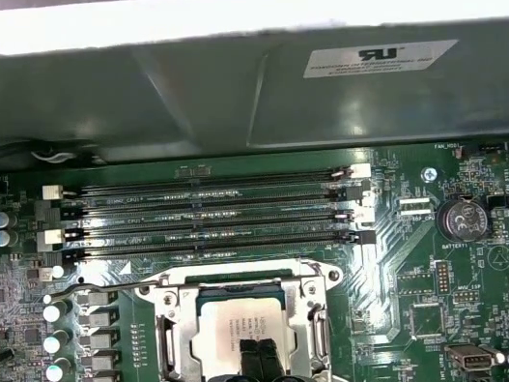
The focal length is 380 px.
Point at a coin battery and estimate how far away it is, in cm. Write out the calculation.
Pixel: (461, 218)
Endpoints: (437, 221), (488, 218)
Size in pixels = √((488 - 437)² + (221 - 218)²) = 51 px
True size ≈ 2.4 cm
Distance from the camera = focal length × true size / size in pixels = 380 × 2.4 / 51 = 17.9 cm
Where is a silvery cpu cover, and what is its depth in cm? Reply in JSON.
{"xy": [240, 276], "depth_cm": 18.9}
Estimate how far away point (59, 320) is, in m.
0.190
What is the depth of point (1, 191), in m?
0.193
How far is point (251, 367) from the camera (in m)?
0.132
